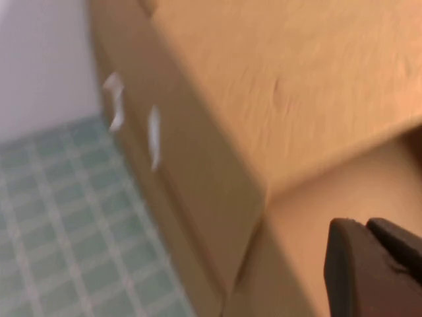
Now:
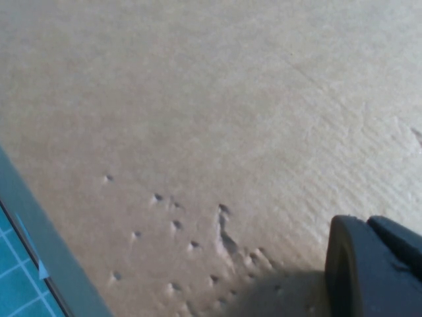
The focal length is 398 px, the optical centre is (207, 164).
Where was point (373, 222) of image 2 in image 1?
on the gripper
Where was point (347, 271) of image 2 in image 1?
on the gripper
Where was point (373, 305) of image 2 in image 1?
on the gripper
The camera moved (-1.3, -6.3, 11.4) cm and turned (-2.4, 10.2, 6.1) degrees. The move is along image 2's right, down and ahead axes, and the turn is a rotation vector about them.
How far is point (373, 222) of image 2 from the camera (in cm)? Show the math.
Same point in image 1: it moves with the camera, so can't triangulate
Estimated depth ~ 11.2 cm
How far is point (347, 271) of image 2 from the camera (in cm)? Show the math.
Same point in image 1: it moves with the camera, so can't triangulate
Estimated depth ~ 9.6 cm
